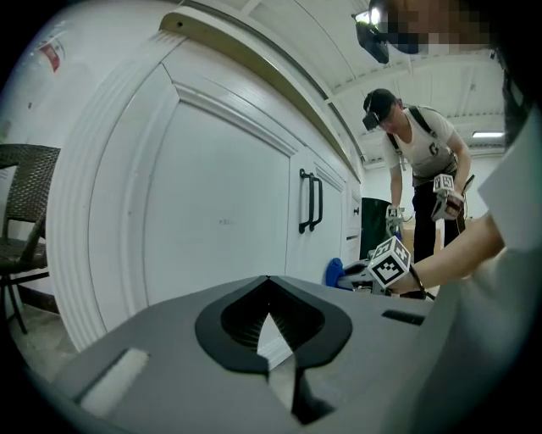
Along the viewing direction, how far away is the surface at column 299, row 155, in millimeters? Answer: About 243mm.
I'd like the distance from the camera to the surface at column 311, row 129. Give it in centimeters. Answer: Around 29cm.
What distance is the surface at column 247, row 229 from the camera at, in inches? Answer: About 6in.
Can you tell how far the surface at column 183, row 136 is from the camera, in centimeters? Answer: The depth is 11cm.
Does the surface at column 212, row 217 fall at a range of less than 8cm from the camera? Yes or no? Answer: No
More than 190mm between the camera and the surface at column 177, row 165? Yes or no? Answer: No
